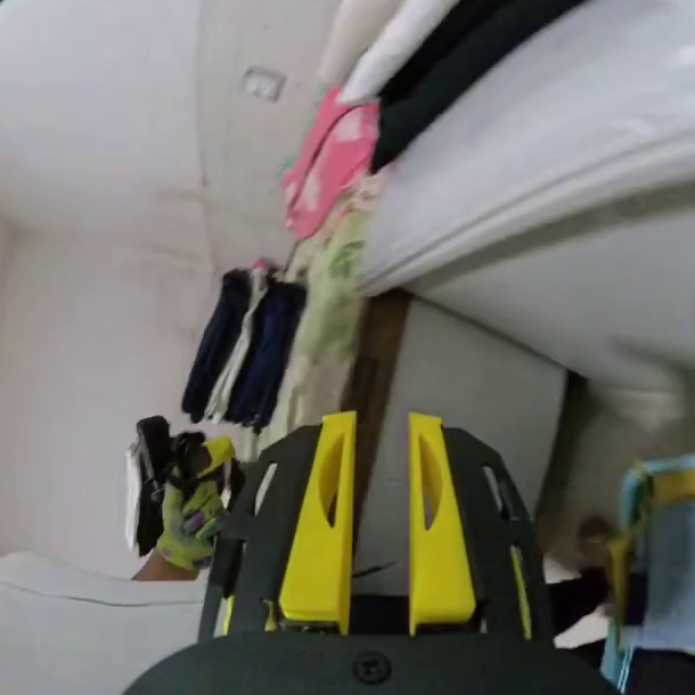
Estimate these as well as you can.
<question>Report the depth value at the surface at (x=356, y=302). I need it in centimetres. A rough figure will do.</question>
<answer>Roughly 39 centimetres</answer>
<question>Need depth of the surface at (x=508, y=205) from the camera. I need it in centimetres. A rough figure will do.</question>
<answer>Roughly 16 centimetres</answer>
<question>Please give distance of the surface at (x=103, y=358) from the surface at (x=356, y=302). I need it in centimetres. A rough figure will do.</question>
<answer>Roughly 156 centimetres</answer>
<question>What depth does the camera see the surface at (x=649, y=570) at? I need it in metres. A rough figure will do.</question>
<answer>Roughly 0.19 metres</answer>
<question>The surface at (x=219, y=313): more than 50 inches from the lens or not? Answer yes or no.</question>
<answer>No</answer>
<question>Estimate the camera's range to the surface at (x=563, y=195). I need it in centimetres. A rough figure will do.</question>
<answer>Roughly 13 centimetres</answer>
